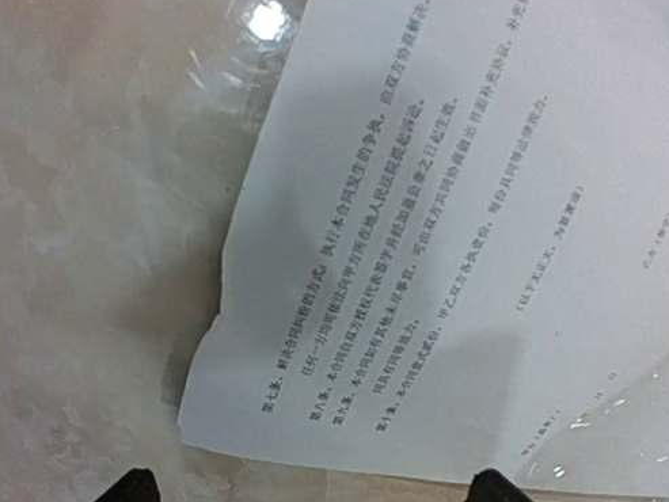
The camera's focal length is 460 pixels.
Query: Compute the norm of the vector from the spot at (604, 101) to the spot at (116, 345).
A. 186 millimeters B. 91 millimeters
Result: A. 186 millimeters
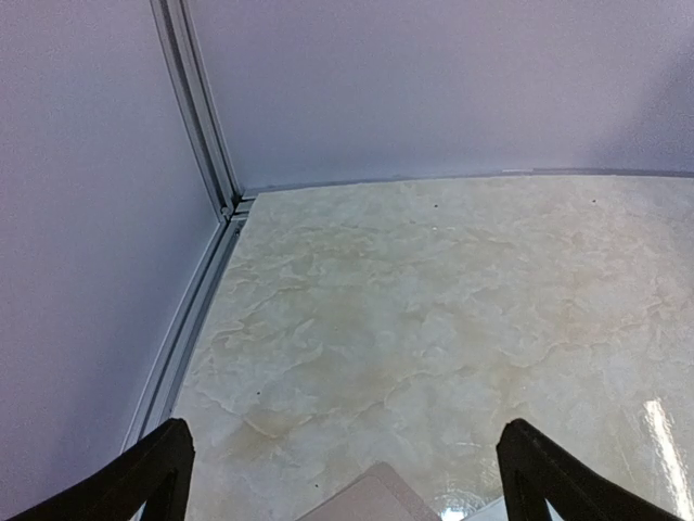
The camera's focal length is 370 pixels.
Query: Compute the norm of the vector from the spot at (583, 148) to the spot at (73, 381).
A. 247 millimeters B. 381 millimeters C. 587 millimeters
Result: C. 587 millimeters
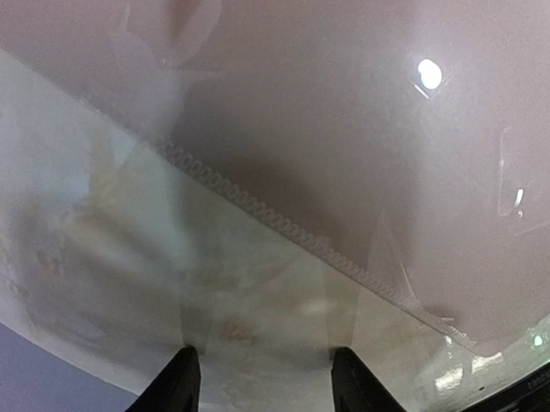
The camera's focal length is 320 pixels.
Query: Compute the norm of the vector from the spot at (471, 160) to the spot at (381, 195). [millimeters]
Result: 20 millimeters
